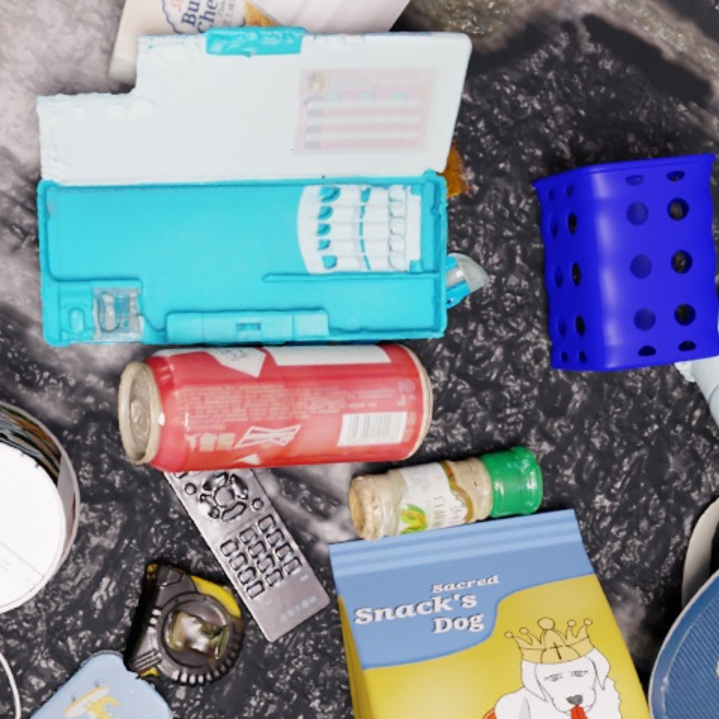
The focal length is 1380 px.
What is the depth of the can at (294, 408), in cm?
76.4
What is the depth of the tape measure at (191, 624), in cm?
79.0
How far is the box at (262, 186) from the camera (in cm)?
75.2
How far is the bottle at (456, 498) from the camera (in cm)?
81.7
